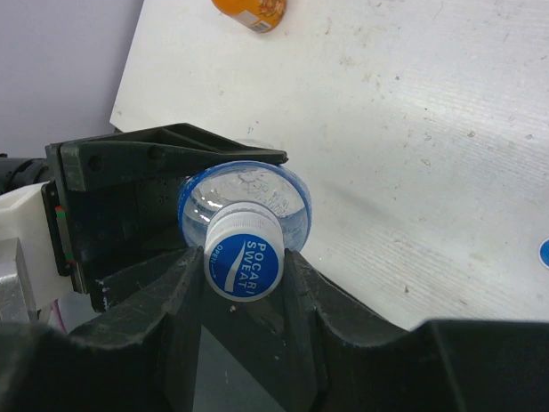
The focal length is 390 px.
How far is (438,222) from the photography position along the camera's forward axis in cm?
36.9

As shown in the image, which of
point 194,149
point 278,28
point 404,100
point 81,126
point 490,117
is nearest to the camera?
point 194,149

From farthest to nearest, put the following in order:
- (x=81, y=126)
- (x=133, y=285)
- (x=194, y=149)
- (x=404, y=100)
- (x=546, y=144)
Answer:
(x=81, y=126) > (x=404, y=100) > (x=546, y=144) > (x=194, y=149) > (x=133, y=285)

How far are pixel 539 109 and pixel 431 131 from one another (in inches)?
3.31

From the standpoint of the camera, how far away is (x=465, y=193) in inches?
14.04

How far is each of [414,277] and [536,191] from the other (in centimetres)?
12.5

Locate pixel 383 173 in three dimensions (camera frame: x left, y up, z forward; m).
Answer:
(-0.112, 0.033, 0.404)

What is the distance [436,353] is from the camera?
37 millimetres

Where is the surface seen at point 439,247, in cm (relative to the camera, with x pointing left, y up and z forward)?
(-15.3, -3.9, 36.9)

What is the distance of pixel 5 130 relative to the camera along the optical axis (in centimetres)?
64.3

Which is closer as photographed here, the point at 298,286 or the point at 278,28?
the point at 298,286

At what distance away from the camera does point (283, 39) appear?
1.616 feet

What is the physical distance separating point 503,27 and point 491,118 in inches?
3.14

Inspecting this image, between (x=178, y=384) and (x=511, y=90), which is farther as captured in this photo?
(x=511, y=90)

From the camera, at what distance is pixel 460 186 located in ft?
1.180

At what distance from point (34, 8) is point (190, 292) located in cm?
70.2

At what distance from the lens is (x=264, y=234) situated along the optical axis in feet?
0.429

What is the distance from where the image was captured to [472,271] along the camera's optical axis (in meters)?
0.350

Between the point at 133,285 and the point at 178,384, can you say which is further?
the point at 133,285

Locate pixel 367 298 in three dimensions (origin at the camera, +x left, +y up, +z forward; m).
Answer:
(-0.097, -0.097, 0.410)

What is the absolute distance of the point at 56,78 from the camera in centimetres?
66.7

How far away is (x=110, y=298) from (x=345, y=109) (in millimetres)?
329

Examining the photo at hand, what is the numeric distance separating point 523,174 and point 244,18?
1.145ft
